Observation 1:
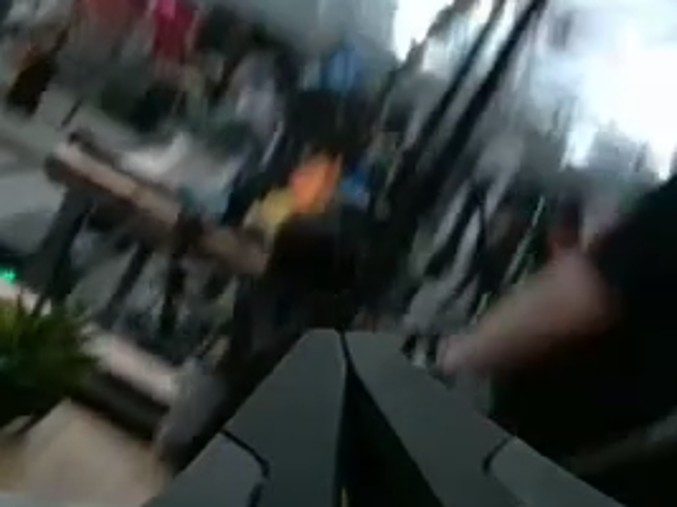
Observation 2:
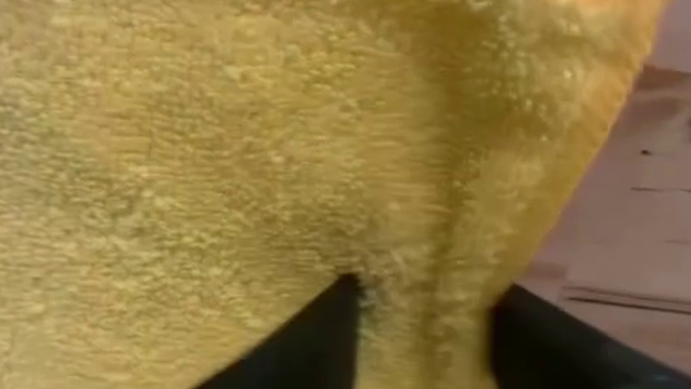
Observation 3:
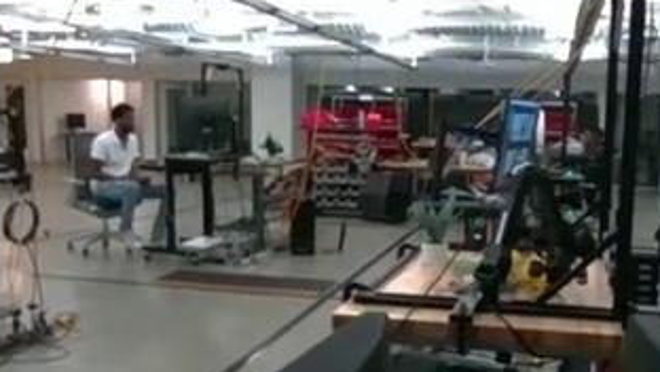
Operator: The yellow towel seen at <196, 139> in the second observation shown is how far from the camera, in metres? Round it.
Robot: around 0.1 m
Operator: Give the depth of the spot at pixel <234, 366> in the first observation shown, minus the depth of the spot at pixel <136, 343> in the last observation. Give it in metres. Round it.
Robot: -3.6 m
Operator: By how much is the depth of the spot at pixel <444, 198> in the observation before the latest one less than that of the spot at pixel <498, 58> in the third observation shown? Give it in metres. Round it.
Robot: 5.4 m
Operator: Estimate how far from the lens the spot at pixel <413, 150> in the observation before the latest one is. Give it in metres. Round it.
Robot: around 0.1 m
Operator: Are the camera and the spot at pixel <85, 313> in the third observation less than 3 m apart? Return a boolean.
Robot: false
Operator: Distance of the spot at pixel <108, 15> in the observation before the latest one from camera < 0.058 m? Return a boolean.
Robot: false
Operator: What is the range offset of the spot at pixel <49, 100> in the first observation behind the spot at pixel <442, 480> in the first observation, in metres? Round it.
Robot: around 5.1 m
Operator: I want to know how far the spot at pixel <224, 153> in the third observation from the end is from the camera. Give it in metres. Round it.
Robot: around 2.5 m
